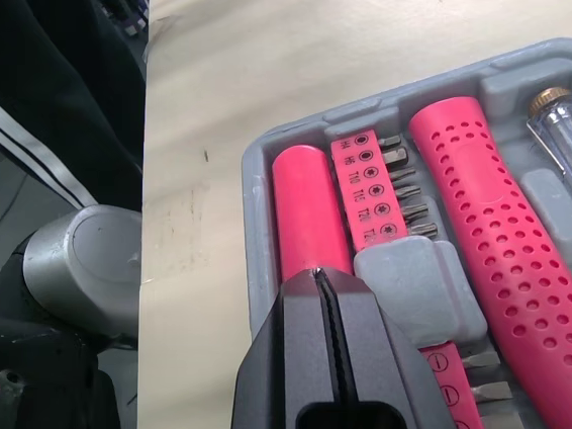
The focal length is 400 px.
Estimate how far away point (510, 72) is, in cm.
12.9
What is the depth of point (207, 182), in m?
0.18
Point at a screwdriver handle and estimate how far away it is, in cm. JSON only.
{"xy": [533, 303], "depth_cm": 9.5}
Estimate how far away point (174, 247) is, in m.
0.17
